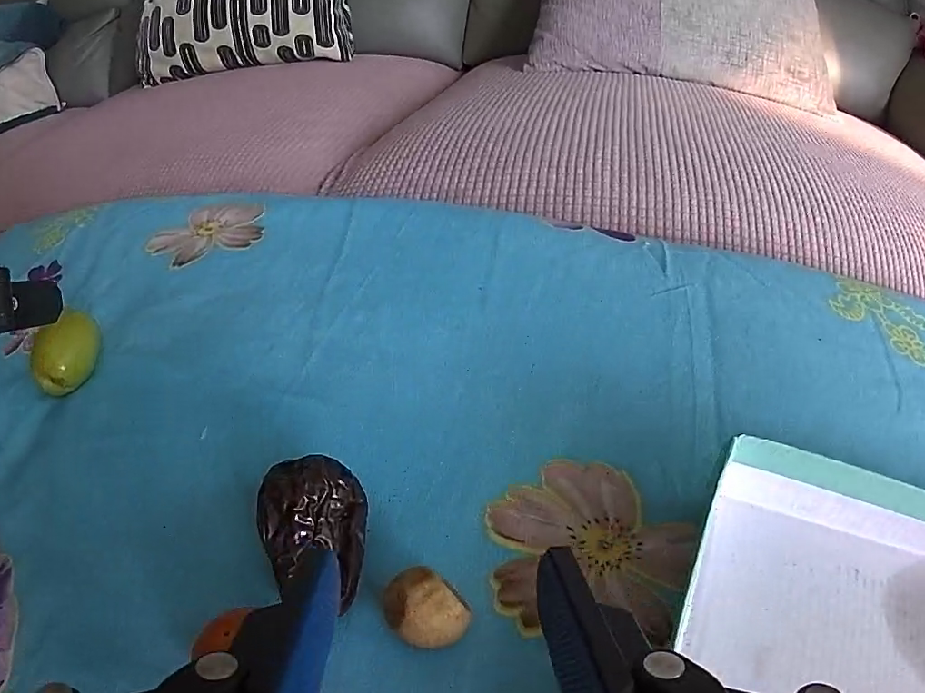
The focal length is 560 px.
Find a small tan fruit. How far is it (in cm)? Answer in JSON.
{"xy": [427, 605], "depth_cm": 15.5}
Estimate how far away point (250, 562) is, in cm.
18.6
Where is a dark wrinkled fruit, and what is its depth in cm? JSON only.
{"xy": [311, 526], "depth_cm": 17.0}
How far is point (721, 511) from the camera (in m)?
0.179
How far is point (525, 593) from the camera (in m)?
0.174
